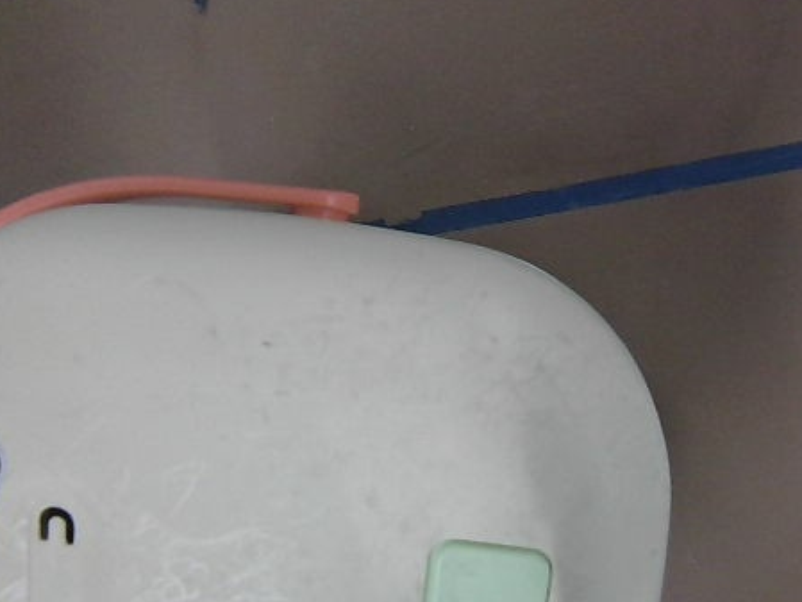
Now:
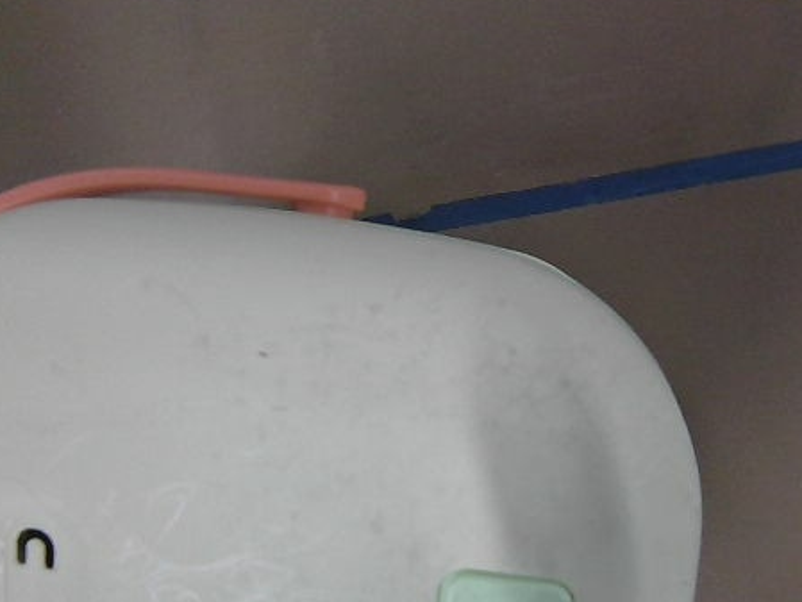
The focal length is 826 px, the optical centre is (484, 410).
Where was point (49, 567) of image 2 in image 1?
[69, 542]
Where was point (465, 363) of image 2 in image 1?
[451, 350]
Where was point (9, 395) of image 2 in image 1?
[33, 384]
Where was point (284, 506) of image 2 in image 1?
[287, 483]
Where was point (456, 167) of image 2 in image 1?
[445, 174]
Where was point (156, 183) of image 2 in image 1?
[165, 189]
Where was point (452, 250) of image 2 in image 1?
[439, 249]
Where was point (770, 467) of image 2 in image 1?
[748, 458]
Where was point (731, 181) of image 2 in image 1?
[707, 186]
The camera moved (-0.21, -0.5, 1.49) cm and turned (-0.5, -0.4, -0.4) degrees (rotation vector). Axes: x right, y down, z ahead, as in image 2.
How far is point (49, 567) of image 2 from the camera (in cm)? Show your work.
Same point in image 1: (69, 542)
Lens distortion: small
With the camera's turn undone = (69, 542) rotated by (0.5, 0.4, 0.4) degrees = (76, 531)
Disparity in y = 531 − 567 = -36 px
Pixels from centre = 531 − 410 = 121 px
Depth = (focal length × move down − pixels from centre × move ahead) / disparity = (826 × (-0.5) − 121 × 1.49) / (-36) = (-413 − 180.29) / (-36) = -593.29 / (-36) = 16.5 cm
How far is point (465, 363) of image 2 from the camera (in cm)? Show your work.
Same point in image 1: (451, 350)
Lens distortion: small
With the camera's turn undone = (451, 350) rotated by (0.5, 0.4, 0.4) degrees = (457, 343)
Disparity in y = 343 − 363 = -20 px
Pixels from centre = 343 − 410 = -67 px
Depth = (focal length × move down − pixels from centre × move ahead) / disparity = (826 × (-0.5) − (-67) × 1.49) / (-20) = (-413 − (-99.83)) / (-20) = -313.17 / (-20) = 15.7 cm
